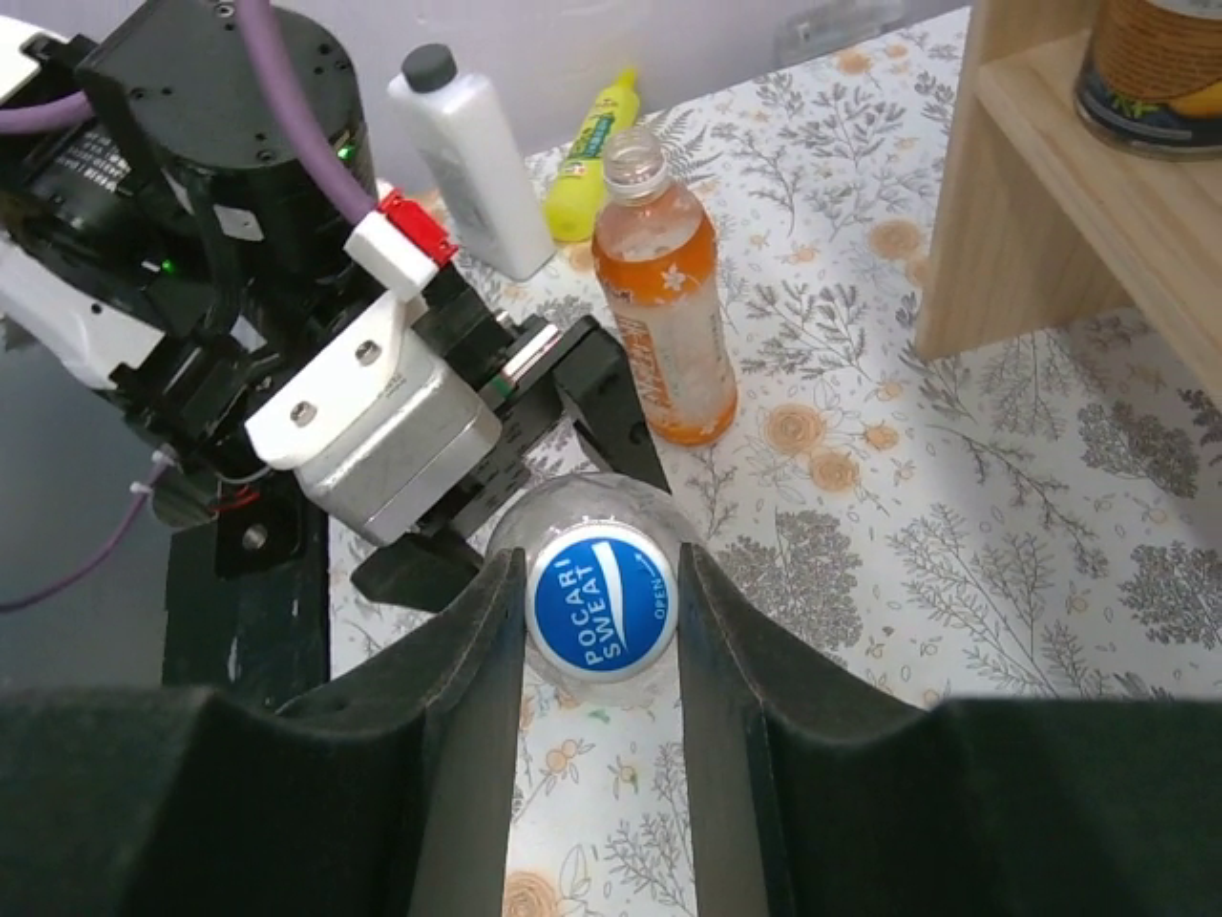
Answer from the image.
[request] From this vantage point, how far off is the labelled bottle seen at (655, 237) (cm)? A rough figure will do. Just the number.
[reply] 36
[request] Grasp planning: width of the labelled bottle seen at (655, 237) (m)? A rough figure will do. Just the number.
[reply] 0.06
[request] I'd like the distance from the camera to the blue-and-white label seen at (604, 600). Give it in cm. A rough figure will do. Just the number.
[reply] 13
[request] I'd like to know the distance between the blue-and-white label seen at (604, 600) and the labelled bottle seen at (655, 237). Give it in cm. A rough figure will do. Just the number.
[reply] 26
